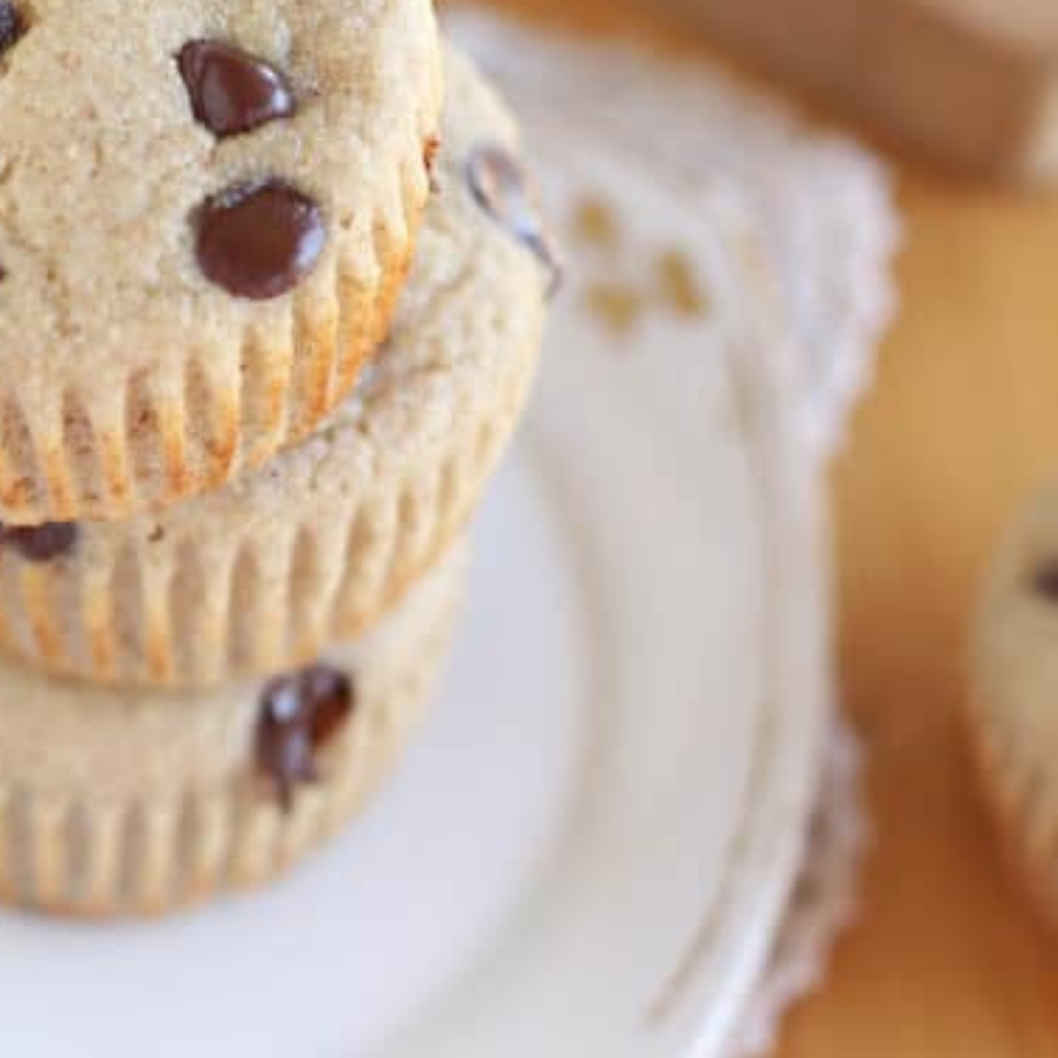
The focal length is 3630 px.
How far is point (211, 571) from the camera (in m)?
0.33
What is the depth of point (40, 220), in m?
0.31
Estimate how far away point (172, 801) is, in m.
0.36
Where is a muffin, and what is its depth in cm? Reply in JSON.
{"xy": [54, 122], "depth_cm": 30.8}
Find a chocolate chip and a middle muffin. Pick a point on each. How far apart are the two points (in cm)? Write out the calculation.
Chocolate chip: at (512, 203), depth ≈ 35.2 cm
Middle muffin: at (307, 495), depth ≈ 33.2 cm
Difference in the image plane ≈ 3.5 cm
Depth difference = 35.2 − 33.2 = 2.0 cm
Straight-line distance = √(difference in the image plane² + depth difference²) = √(3.5² + 2.0²) = 4.0 cm
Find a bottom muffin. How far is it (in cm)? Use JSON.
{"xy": [63, 742], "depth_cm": 35.4}
